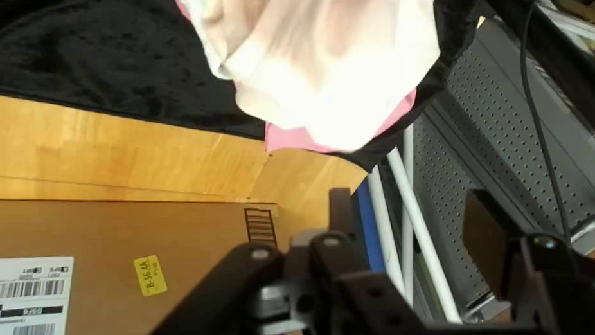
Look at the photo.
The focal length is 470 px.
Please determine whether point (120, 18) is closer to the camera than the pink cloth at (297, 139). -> yes
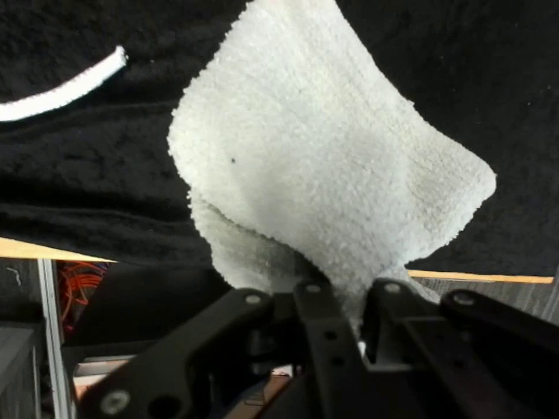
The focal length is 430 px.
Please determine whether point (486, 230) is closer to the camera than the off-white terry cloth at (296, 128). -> no
